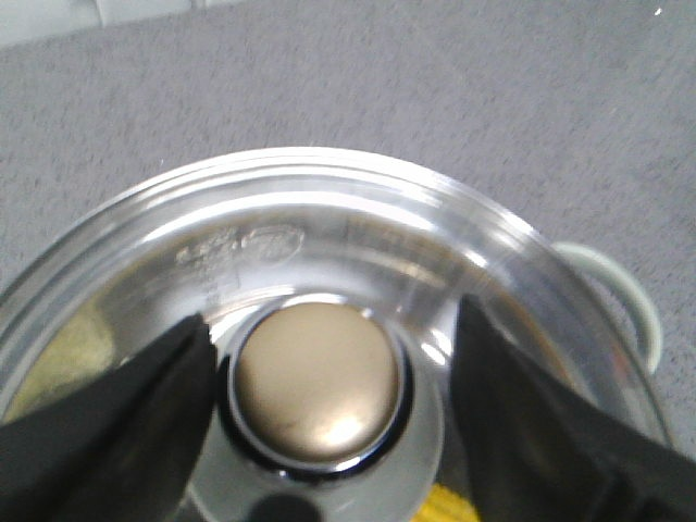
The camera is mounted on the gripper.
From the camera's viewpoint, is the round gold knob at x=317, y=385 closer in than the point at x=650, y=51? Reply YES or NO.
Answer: YES
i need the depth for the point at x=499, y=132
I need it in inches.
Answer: 17.9
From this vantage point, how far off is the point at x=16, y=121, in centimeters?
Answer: 41.6
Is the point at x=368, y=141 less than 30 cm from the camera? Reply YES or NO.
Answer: NO
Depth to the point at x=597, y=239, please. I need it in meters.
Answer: 0.398
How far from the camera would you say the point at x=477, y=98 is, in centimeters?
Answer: 47.8
